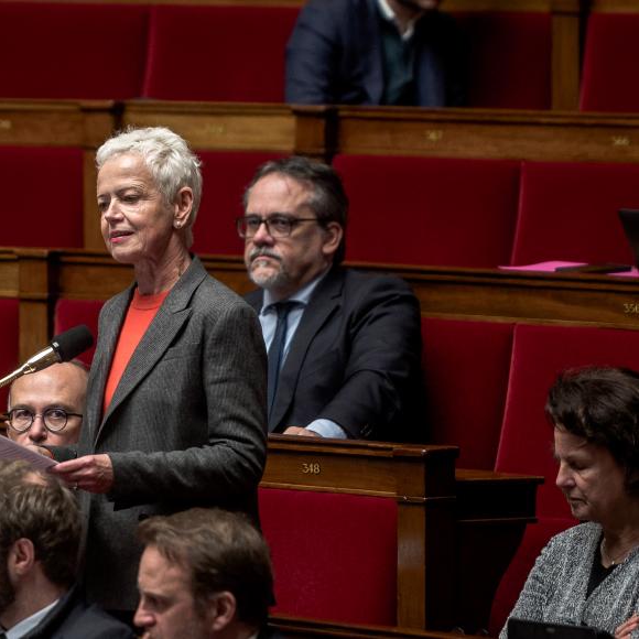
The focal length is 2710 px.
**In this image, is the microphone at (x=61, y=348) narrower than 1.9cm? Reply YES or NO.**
NO

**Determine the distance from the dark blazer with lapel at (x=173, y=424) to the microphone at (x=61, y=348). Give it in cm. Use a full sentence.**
A straight line from the dark blazer with lapel at (x=173, y=424) to the microphone at (x=61, y=348) would be 21cm long.

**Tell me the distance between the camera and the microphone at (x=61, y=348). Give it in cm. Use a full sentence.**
From the viewpoint of this photo, the microphone at (x=61, y=348) is 423cm away.

